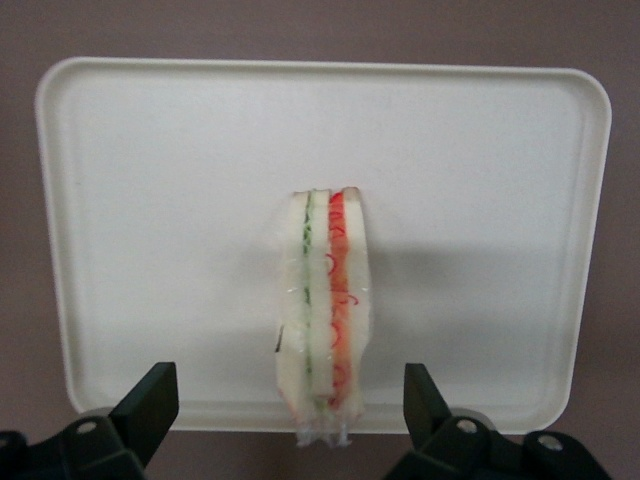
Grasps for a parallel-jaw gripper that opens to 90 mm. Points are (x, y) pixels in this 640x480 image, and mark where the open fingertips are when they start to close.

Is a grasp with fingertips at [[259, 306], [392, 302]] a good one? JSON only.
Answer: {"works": true}

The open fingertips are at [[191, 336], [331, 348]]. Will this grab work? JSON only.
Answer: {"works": false, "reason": "finger_hits_object"}

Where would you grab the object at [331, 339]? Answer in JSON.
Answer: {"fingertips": [[264, 309], [384, 315]]}

